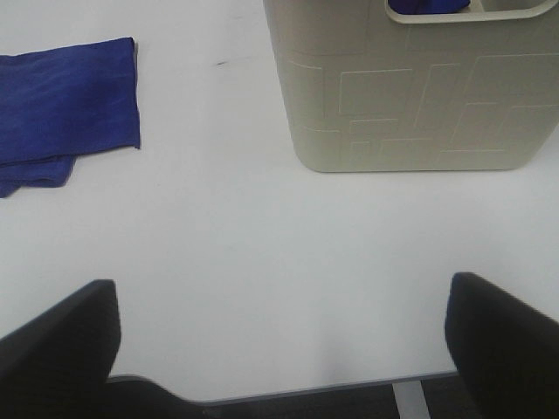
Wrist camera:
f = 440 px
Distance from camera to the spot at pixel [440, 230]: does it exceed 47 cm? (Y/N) N
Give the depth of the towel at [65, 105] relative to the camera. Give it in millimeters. 467 mm
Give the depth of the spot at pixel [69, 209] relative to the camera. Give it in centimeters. 40.1 cm
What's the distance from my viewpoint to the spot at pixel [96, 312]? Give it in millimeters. 105 mm
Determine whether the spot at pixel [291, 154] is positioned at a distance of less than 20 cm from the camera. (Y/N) N
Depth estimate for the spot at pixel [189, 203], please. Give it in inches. 15.4 in
